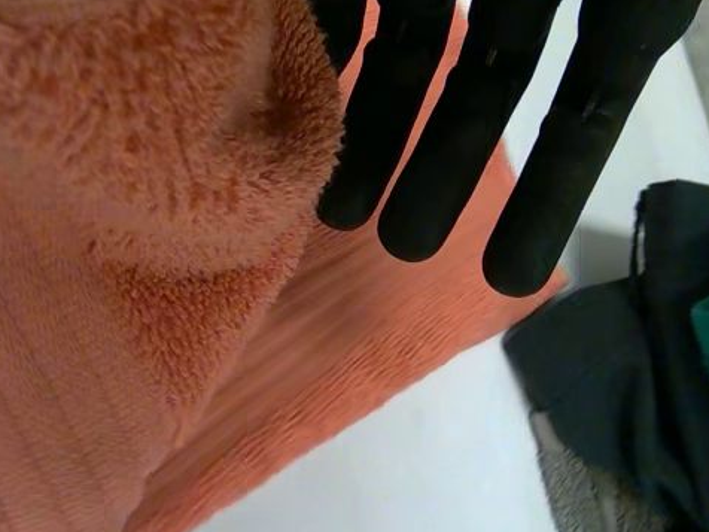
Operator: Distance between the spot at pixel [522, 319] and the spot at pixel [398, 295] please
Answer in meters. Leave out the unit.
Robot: 0.081
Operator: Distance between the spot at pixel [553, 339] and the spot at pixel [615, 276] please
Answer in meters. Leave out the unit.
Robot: 0.126
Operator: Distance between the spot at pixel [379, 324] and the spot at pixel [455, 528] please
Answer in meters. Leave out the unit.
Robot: 0.087
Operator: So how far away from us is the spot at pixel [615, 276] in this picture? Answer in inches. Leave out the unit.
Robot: 14.1
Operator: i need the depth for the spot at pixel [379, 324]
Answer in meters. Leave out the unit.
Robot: 0.219
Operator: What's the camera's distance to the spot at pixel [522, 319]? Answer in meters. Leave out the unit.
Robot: 0.280
